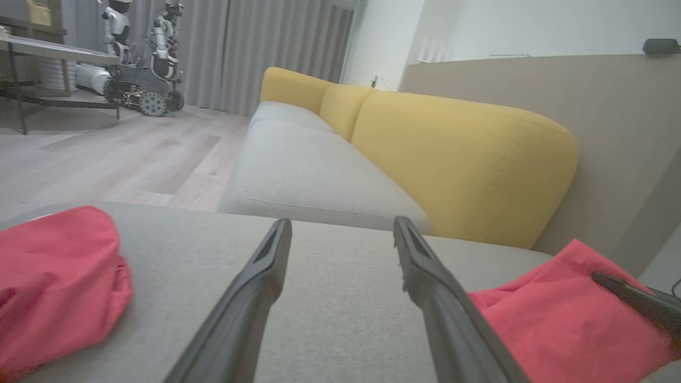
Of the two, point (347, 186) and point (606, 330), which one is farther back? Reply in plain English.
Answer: Point (347, 186), I'd say.
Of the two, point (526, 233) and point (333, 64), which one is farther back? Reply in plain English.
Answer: Point (333, 64), I'd say.
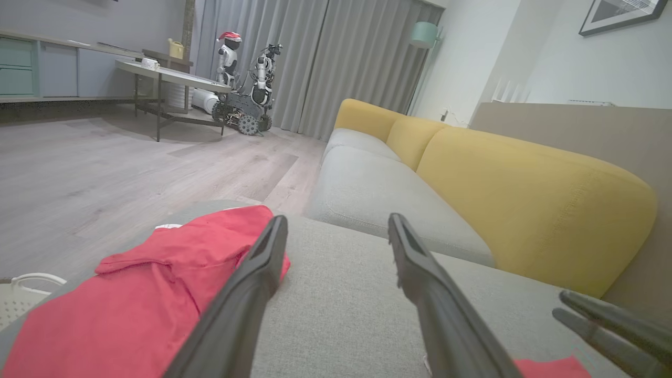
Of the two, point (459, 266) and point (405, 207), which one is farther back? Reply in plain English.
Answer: Point (405, 207), I'd say.
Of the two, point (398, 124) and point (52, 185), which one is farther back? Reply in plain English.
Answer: Point (398, 124), I'd say.
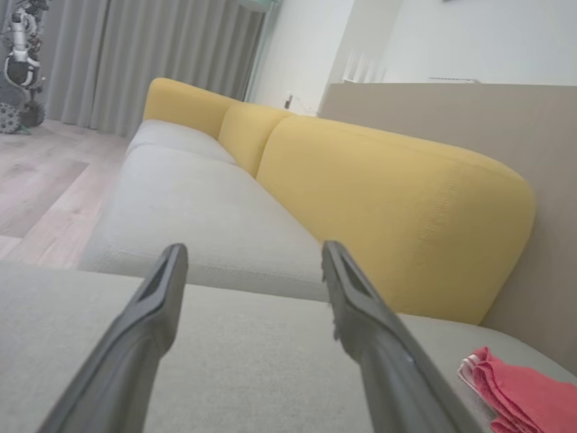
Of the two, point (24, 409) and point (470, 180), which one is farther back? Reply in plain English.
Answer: Point (470, 180), I'd say.
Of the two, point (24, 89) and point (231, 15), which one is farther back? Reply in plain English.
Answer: Point (231, 15), I'd say.
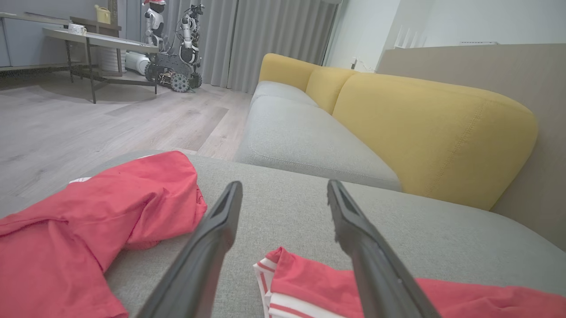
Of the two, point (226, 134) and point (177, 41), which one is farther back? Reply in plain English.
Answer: Point (177, 41), I'd say.
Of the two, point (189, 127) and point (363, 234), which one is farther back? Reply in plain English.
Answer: Point (189, 127), I'd say.
